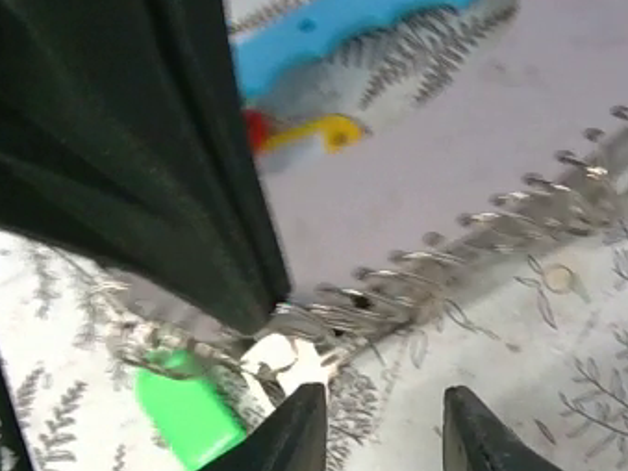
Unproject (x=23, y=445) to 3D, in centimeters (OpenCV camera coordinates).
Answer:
(-9.9, 7.2, 25.1)

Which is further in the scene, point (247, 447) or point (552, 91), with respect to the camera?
point (552, 91)

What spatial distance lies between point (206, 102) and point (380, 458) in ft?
0.375

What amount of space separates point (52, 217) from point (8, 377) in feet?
0.437

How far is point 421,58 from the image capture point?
240mm

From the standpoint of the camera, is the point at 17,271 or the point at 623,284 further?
the point at 17,271

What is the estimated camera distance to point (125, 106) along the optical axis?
0.117m

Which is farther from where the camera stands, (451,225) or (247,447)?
(451,225)

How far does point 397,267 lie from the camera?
0.181 metres

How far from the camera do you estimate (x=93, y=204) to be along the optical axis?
148mm

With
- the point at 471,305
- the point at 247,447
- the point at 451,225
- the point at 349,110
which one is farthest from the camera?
the point at 349,110

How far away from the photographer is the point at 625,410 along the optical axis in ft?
0.581

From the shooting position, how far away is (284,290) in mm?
162

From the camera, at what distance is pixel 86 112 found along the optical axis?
0.127 meters

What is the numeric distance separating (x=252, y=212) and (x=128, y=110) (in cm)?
3.9

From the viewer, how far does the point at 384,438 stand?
20.0 cm

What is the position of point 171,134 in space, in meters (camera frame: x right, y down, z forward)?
(-0.023, -0.017, 0.126)

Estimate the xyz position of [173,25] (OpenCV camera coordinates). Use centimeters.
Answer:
(-2.2, -3.4, 12.4)

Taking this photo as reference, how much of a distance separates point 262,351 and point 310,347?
1.5cm

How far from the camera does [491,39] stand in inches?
9.13

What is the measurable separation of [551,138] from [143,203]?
0.341 ft

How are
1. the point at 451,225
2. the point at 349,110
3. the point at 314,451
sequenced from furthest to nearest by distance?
1. the point at 349,110
2. the point at 451,225
3. the point at 314,451

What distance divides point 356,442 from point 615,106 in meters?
0.115
